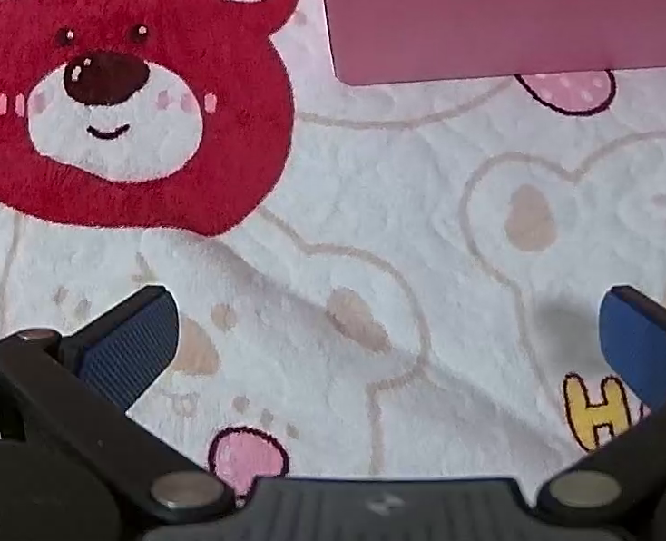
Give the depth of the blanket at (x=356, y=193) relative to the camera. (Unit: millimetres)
332 millimetres.
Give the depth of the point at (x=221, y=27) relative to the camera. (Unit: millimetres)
355 millimetres.
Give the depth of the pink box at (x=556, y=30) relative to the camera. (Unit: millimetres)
297 millimetres.
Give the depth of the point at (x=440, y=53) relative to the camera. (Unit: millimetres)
315 millimetres.
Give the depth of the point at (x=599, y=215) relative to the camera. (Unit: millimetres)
326 millimetres.
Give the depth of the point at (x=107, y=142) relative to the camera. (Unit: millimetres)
339 millimetres.
